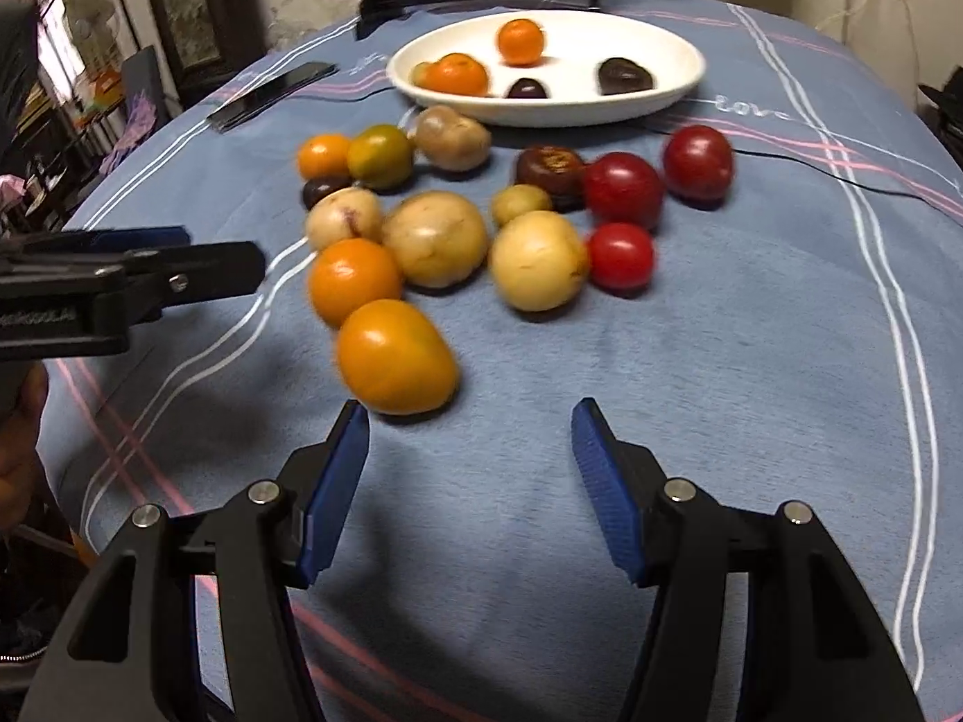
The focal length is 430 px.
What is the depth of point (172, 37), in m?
1.24
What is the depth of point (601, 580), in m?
0.10
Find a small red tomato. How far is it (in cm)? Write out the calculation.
Location: (622, 252)
Opposite edges: (621, 222), (621, 291)
Apparent size = 291 - 222 = 69 px
Real size ≈ 2.7 cm
Depth = focal length * real size / apparent size = 430 * 2.7 / 69 = 16.8 cm
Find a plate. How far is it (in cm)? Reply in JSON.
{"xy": [580, 37], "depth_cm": 35.4}
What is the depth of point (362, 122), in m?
0.30
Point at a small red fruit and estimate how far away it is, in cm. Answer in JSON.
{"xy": [622, 186], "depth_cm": 16.9}
